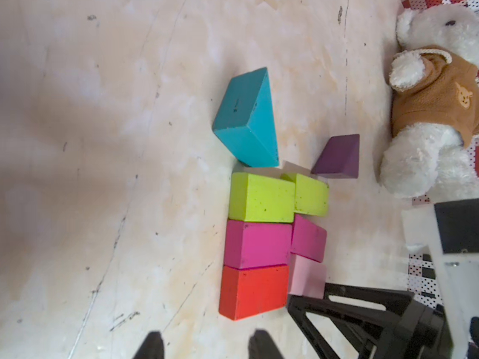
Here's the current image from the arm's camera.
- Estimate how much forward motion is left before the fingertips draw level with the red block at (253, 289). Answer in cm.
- Roughly 7.8 cm
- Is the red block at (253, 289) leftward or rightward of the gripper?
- Right
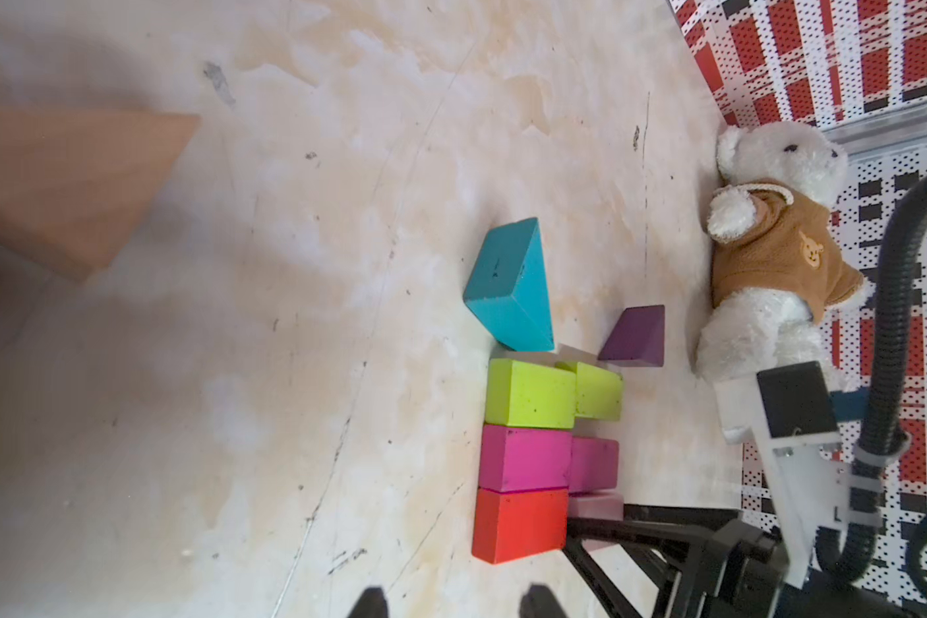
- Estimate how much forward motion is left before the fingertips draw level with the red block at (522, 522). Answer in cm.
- Roughly 9.5 cm
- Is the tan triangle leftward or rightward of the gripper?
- Left
